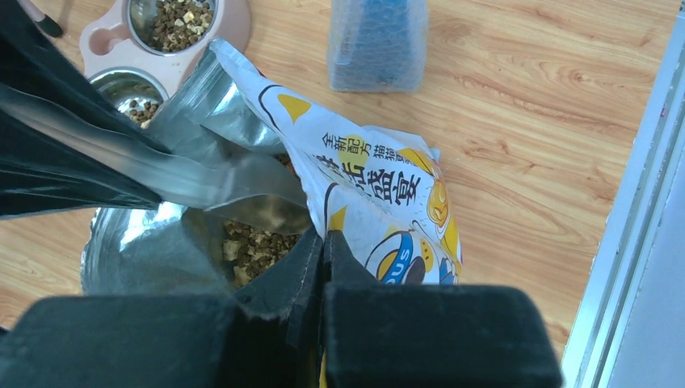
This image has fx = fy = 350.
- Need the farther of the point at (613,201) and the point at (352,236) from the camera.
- The point at (613,201) sits farther back.
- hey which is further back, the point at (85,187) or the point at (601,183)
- My answer is the point at (601,183).
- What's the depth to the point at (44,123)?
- Roughly 15 centimeters from the viewpoint.
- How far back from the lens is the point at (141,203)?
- Close to 18 centimeters.
